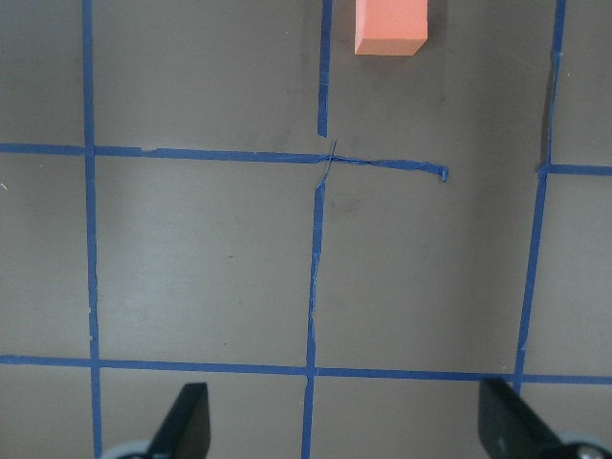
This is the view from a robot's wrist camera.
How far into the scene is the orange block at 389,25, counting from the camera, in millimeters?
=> 394 millimetres, roughly.
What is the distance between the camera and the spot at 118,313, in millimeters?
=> I'd say 494 millimetres.
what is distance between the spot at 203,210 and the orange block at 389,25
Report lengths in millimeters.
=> My estimate is 259 millimetres.
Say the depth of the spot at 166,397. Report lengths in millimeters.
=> I'd say 509 millimetres.
